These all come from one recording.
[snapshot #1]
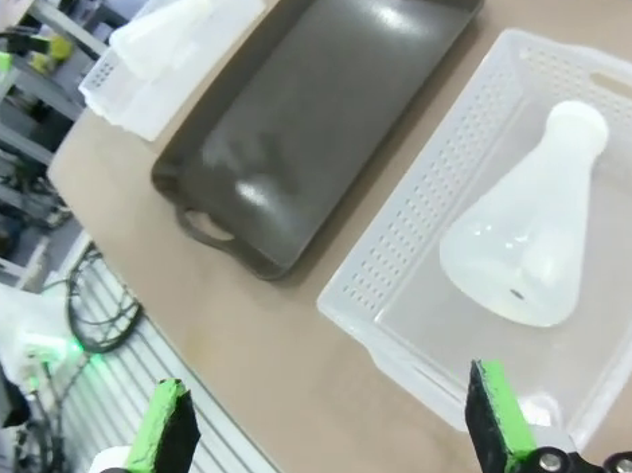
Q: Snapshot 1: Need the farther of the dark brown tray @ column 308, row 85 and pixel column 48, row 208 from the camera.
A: pixel column 48, row 208
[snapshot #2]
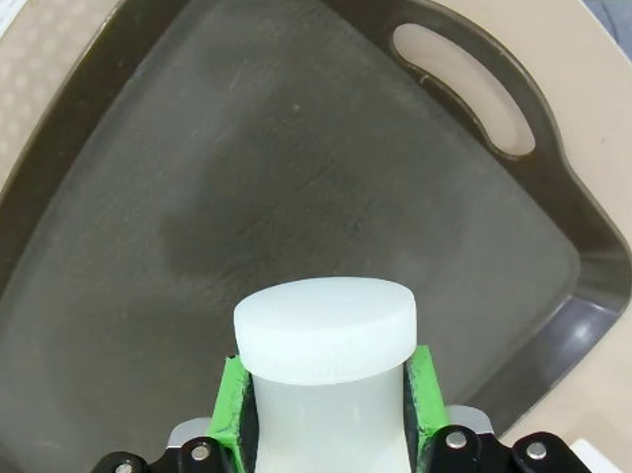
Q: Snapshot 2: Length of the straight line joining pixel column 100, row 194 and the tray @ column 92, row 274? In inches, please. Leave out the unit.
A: 1.7
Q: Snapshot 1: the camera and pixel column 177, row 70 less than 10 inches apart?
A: no
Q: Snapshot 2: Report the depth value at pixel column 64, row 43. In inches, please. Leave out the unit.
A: 8.2
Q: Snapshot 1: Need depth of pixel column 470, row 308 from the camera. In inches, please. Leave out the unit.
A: 14.8
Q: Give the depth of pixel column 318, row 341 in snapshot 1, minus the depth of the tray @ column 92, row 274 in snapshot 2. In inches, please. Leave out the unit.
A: 7.8
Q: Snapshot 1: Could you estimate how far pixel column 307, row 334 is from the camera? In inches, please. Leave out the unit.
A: 17.5
